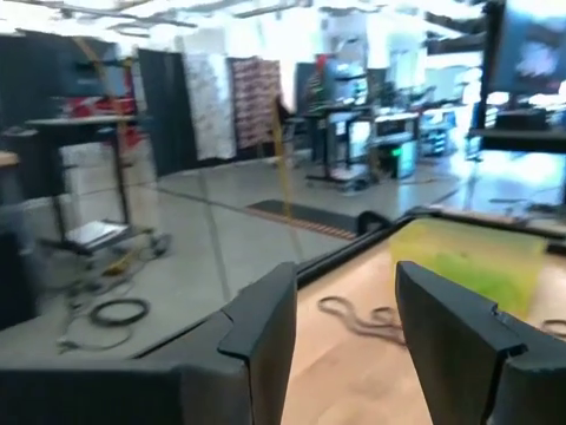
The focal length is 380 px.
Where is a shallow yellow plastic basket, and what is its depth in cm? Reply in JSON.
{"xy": [506, 252], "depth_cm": 54.9}
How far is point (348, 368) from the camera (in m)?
0.38
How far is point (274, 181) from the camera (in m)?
4.98
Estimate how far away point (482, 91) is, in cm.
114.3
